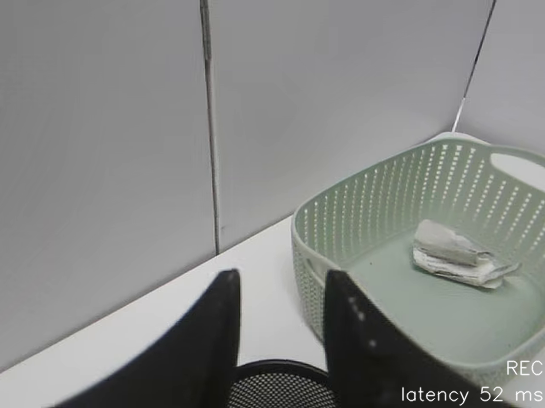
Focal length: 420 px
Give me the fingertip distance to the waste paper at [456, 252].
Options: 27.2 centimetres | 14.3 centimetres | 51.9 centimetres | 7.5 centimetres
27.2 centimetres
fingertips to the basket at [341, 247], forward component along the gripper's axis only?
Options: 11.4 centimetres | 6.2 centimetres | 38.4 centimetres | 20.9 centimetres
20.9 centimetres
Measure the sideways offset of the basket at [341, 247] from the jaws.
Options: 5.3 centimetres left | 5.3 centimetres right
5.3 centimetres right
